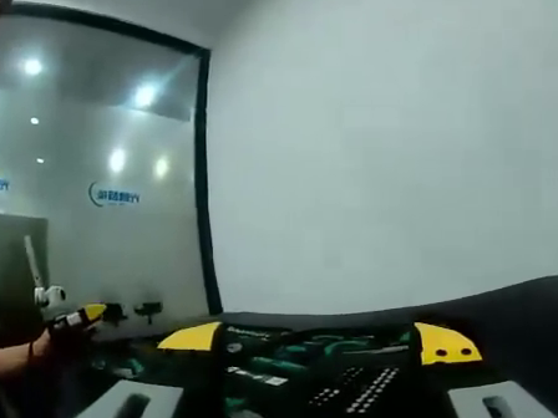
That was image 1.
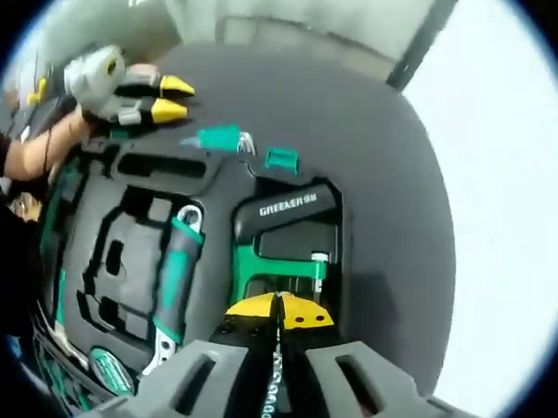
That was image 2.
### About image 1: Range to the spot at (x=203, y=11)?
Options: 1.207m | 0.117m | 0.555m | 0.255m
1.207m

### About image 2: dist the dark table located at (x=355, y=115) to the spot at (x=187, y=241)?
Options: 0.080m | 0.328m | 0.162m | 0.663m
0.328m

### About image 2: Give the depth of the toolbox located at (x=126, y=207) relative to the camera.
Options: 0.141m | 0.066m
0.141m

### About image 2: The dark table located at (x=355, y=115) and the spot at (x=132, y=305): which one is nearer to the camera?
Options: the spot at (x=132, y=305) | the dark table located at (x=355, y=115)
the spot at (x=132, y=305)

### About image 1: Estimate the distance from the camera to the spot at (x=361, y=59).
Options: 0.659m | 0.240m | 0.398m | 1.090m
0.659m

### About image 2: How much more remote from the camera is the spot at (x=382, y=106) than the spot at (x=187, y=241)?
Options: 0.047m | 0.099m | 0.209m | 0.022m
0.209m

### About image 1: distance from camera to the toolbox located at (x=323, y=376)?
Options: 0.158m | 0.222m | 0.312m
0.222m

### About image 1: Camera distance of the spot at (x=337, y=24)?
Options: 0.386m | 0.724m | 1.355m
0.724m

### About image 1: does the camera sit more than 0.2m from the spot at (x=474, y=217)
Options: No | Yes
Yes

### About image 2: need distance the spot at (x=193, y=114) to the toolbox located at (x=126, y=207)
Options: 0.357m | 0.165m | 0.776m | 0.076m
0.165m

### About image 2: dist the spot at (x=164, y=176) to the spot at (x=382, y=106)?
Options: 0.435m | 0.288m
0.435m

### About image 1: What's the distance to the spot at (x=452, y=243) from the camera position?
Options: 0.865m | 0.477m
0.477m

